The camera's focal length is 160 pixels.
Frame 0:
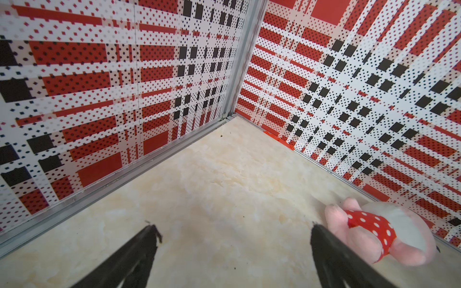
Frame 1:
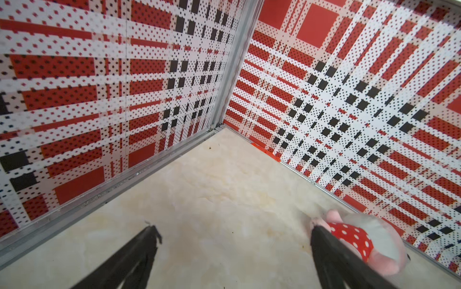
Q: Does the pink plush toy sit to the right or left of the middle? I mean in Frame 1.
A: right
